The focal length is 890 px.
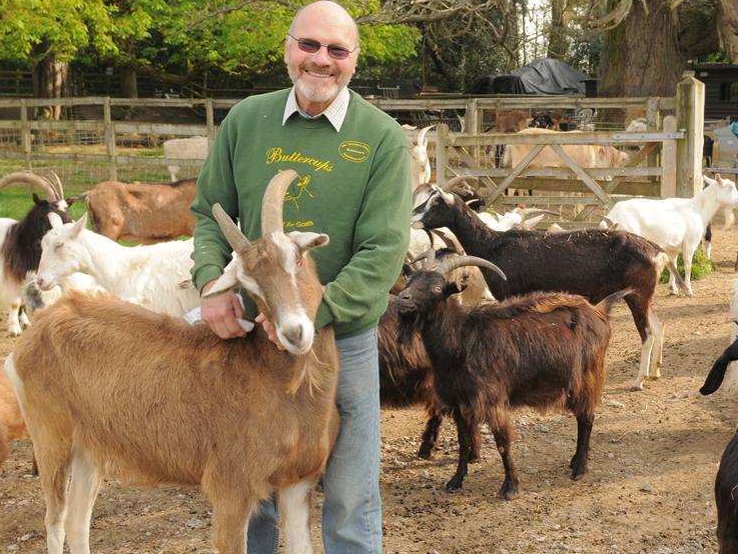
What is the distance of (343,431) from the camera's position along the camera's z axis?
3.44 meters

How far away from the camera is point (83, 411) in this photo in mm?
3659

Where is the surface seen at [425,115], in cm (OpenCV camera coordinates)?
(159, -449, 2476)

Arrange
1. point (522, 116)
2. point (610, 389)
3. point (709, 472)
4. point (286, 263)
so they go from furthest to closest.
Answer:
point (522, 116) → point (610, 389) → point (709, 472) → point (286, 263)

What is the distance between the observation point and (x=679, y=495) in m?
5.19

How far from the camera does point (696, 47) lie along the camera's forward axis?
749 inches

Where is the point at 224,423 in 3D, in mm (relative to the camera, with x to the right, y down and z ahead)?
(-546, 553, 3377)

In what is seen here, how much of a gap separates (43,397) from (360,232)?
1.57 metres

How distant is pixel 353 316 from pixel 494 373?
2.52 metres

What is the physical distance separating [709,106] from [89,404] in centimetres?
2892

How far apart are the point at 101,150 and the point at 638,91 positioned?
1166cm

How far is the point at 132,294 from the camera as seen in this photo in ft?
23.5

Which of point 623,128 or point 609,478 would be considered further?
point 623,128

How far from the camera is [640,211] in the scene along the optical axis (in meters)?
9.66

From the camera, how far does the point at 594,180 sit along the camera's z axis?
1233cm

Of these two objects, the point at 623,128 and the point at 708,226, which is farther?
the point at 623,128

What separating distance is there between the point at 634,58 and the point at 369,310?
1635cm

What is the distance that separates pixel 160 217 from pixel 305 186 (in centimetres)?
840

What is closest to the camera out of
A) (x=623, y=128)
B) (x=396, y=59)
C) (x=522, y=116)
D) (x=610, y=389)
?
(x=610, y=389)

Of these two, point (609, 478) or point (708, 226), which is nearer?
point (609, 478)

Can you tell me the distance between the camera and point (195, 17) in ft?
61.6

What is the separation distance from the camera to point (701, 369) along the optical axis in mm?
7473

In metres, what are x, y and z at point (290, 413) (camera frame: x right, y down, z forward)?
(-0.29, 0.50, 3.30)
